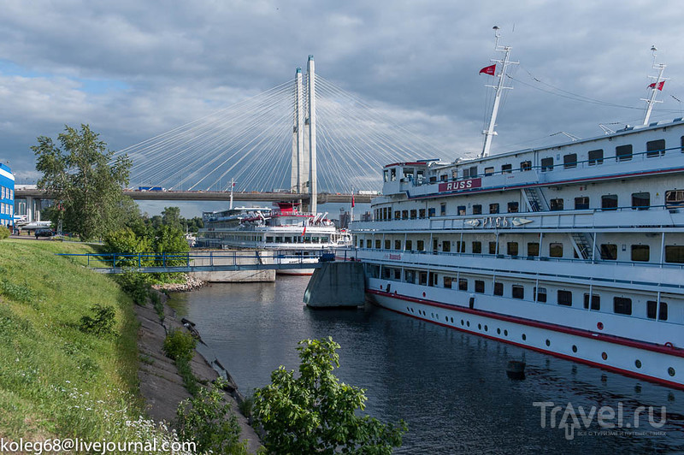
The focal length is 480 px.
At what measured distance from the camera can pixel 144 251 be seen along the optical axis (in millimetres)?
45906

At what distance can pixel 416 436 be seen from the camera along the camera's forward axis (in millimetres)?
16078

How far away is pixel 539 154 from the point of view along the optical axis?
28.3 m

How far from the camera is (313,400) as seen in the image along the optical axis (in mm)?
8930

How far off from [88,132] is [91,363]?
37.8 meters

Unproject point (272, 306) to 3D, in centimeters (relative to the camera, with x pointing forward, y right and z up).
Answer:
(4197, -603, -685)

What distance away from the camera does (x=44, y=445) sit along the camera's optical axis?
725cm

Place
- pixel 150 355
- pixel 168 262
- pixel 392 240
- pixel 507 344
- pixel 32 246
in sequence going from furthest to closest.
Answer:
pixel 168 262 → pixel 392 240 → pixel 32 246 → pixel 507 344 → pixel 150 355

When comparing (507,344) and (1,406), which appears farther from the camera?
(507,344)

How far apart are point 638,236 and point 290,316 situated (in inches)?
939

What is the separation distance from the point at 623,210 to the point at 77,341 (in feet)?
74.6

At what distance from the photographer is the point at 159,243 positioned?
55469mm

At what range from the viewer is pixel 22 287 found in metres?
17.7

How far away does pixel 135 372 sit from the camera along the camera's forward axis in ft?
47.5

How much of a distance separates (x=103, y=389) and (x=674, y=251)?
22024 millimetres

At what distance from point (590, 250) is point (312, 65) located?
60812mm

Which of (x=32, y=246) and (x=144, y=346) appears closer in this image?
(x=144, y=346)

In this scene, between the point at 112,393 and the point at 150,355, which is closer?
the point at 112,393

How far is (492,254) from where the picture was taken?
29.8 metres

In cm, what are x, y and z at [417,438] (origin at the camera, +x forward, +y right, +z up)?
(1596, 249, -694)

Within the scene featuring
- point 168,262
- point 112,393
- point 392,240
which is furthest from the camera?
point 168,262

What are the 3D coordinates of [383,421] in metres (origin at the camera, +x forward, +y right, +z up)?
(17.16, 1.47, -6.86)

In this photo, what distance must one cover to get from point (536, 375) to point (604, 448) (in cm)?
650
